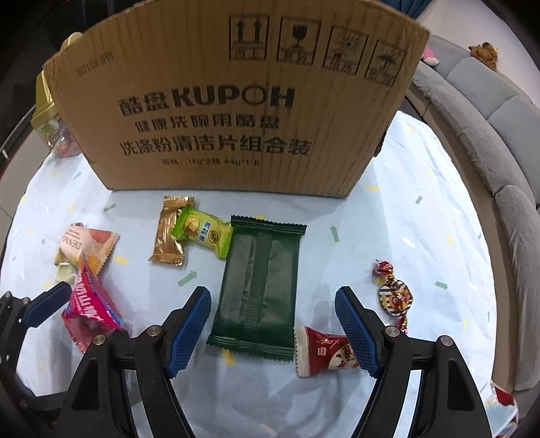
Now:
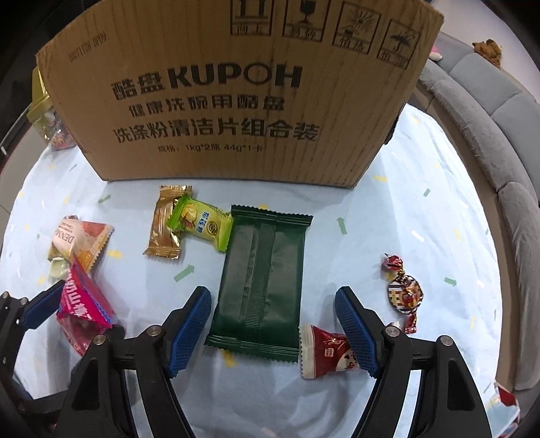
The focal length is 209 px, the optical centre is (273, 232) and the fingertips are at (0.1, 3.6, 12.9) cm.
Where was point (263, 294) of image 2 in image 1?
[260, 298]
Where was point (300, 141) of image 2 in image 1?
[294, 155]
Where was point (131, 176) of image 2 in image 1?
[135, 186]
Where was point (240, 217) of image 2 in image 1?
[239, 226]
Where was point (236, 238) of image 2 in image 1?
[235, 246]
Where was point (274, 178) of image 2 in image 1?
[271, 189]
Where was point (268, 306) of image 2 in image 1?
[265, 309]
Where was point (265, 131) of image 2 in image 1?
[262, 147]
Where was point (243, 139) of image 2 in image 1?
[241, 154]
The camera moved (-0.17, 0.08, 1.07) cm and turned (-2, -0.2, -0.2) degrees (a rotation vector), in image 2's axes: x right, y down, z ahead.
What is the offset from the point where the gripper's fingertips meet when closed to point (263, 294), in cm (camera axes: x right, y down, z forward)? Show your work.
Same point in image 1: (260, 298)
Lens distortion: small
With the camera's turn undone = (260, 298) rotated by (2, 0.2, 0.2) degrees = (261, 290)
Disparity in y = 290 − 294 = -4 px, too small to triangulate
Depth by eye ≈ 11.4 cm
Right of the camera ≈ -0.6 cm
Down from the camera ≈ 3.6 cm
From the fingertips = (right, down, depth) − fingertips = (-0.6, 3.6, 11.4) − (0.1, 3.6, 12.9) = (-0.7, 0.0, -1.5) cm
Would closing now pinch that exact spot? yes
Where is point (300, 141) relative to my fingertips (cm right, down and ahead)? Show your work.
Same point in image 1: (294, 155)
Lens distortion: small
With the camera's turn undone = (294, 155) rotated by (2, 0.2, 0.2) degrees = (295, 147)
Disparity in y = 147 − 141 = 6 px, too small to triangulate
Depth by eye ≈ 11.5 cm
Right of the camera ≈ 1.6 cm
Down from the camera ≈ -5.4 cm
From the fingertips = (right, down, depth) − fingertips = (1.6, -5.4, 11.5) − (0.1, 3.6, 12.9) = (1.5, -9.0, -1.4) cm
Would closing now pinch that exact spot? no
